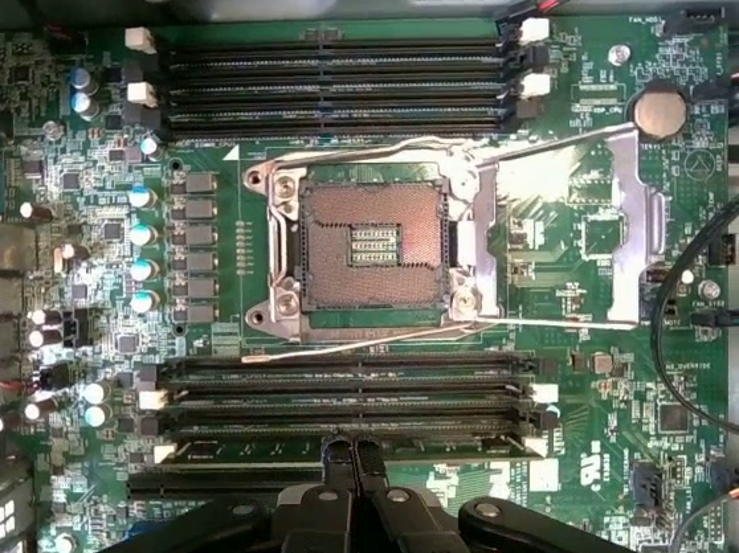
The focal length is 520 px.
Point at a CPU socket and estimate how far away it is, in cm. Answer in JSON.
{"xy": [371, 246], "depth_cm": 20.8}
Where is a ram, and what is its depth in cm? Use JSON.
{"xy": [268, 450], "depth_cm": 20.6}
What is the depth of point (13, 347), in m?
0.21
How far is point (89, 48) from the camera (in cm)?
21.0
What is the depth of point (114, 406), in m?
0.21
